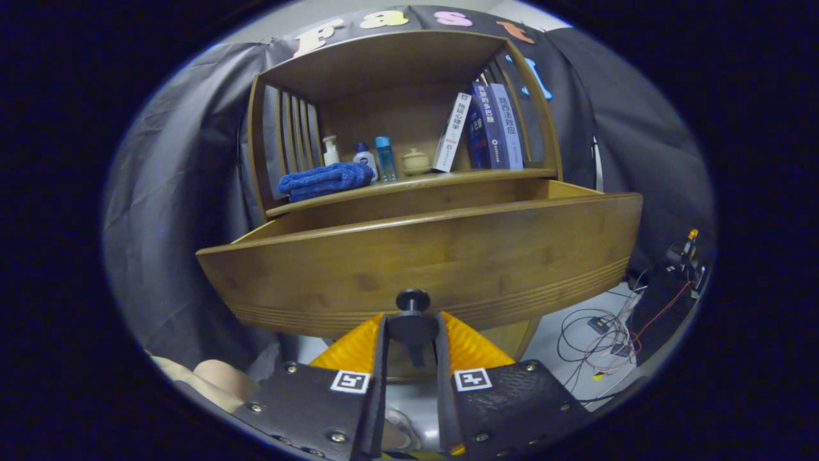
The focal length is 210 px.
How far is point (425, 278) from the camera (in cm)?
14.5
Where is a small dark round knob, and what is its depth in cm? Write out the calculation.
Pixel: (413, 298)
Opposite edges: (396, 300), (430, 300)
Apparent span = 430 − 396 = 34 px
Physical span ≈ 2.5 cm
Depth = focal length × physical span ÷ apparent span = 210 × 2.5 ÷ 34 = 15.4 cm
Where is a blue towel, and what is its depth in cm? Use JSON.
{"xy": [342, 177], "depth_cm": 35.0}
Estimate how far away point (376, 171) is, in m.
0.57
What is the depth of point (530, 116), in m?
0.32
